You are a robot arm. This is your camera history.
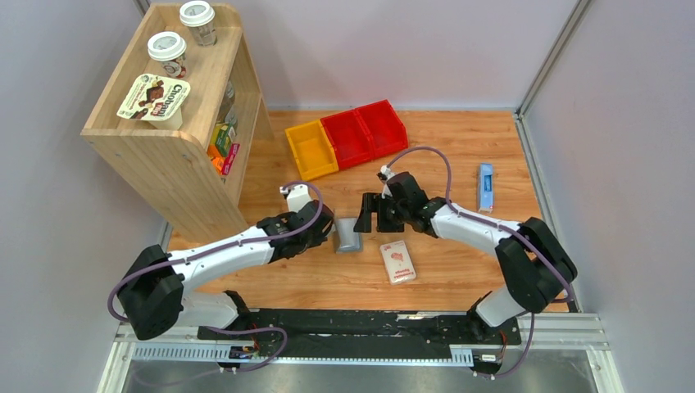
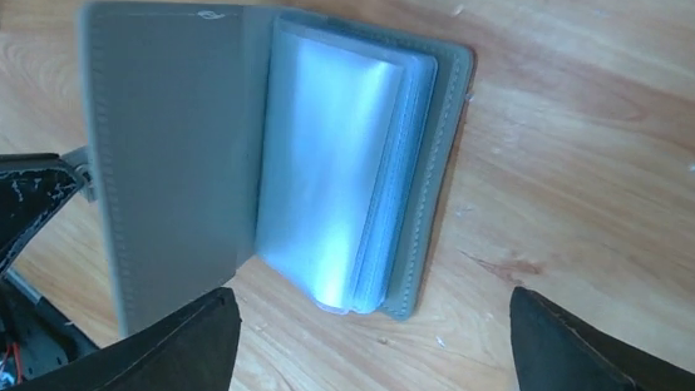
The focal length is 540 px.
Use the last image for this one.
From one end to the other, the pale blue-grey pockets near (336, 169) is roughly 9.6 cm.
